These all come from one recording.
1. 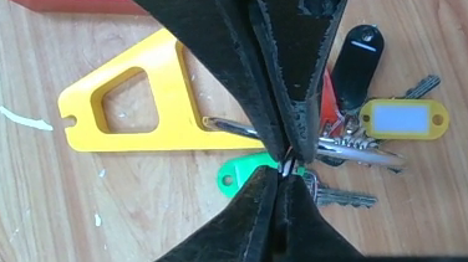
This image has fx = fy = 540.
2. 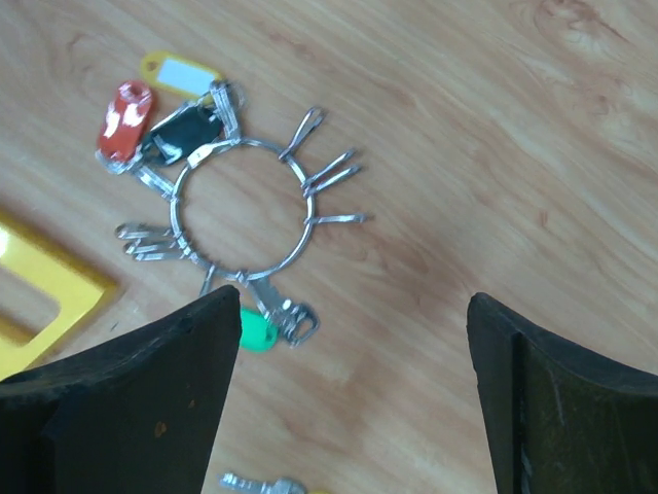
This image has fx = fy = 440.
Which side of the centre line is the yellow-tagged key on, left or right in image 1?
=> Right.
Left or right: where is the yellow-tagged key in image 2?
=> Left.
